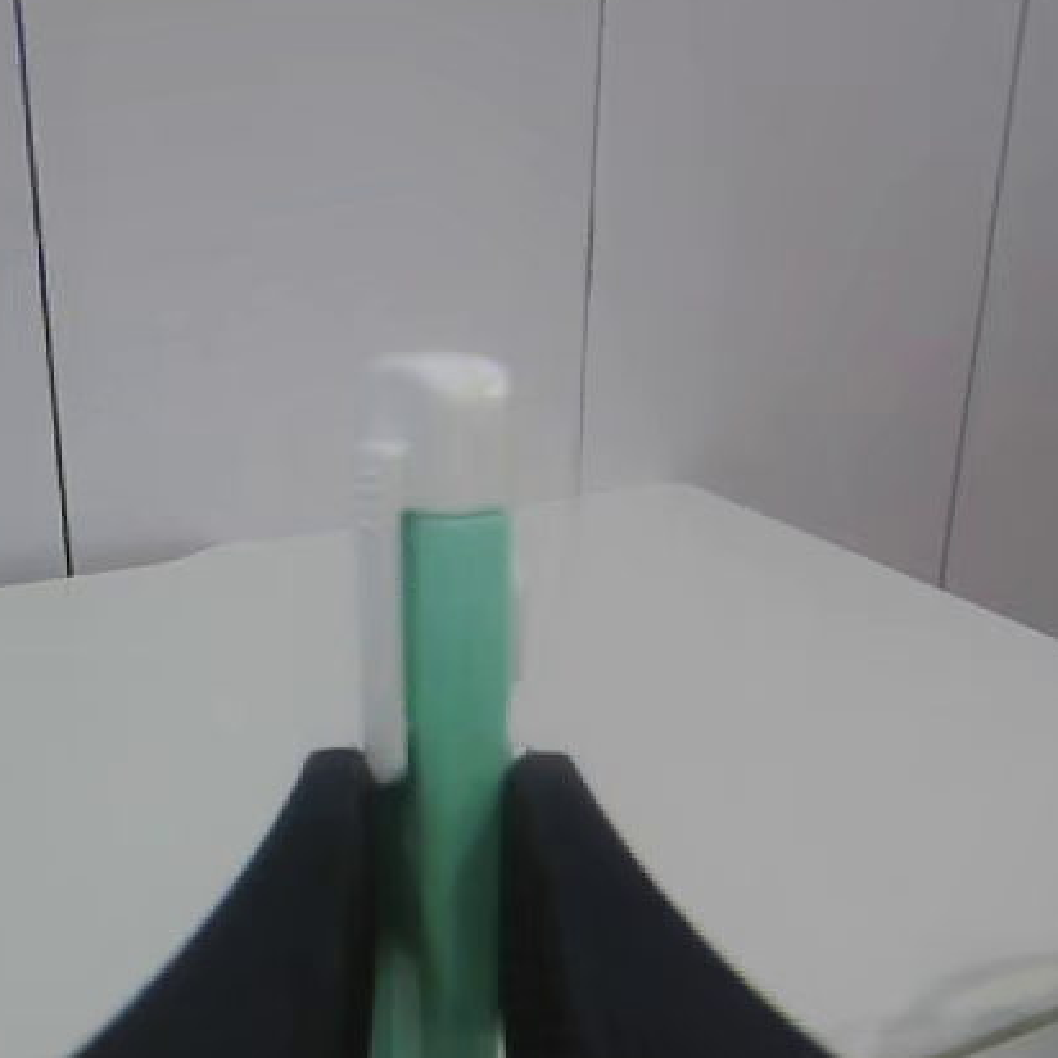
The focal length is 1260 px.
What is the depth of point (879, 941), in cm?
46.7
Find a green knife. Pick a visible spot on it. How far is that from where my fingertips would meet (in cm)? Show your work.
Where the fingertips would meet: at (442, 849), depth: about 12.0 cm
Green knife: at (455, 792), depth: about 11.3 cm
Ahead = object depth - fingertip depth = 11.3 - 12.0 = -0.7 cm
Right of the fingertips: about 0.1 cm
Down from the fingertips: about -0.7 cm
Distance = sqrt(ahead^2 + right^2 + down^2) = sqrt((-0.7)^2 + 0.1^2 + (-0.7)^2) = 1.0 cm
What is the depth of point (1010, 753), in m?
0.601
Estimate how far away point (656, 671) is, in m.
0.690
